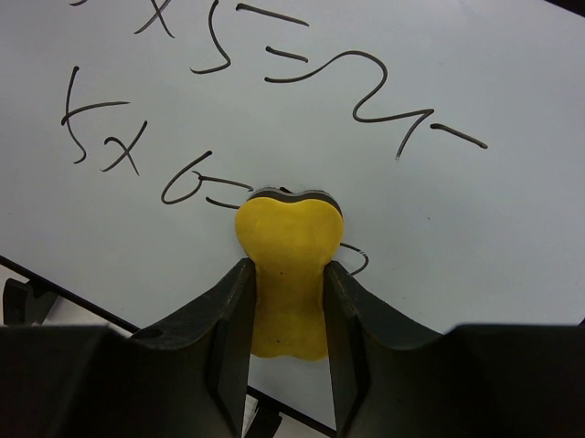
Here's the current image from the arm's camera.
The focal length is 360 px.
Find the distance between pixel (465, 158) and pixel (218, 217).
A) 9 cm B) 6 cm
A)

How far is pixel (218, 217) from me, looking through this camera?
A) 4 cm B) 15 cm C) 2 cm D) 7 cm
B)

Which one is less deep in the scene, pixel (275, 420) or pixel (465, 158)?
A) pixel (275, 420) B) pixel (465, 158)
B)

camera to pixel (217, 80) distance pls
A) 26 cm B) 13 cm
B)

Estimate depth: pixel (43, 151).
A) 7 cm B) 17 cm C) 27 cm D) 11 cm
B)

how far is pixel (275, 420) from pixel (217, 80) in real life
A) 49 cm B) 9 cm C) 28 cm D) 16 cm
D)

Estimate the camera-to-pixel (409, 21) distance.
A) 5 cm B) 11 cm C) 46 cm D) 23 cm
B)

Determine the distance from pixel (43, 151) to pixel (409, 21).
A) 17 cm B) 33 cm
A)

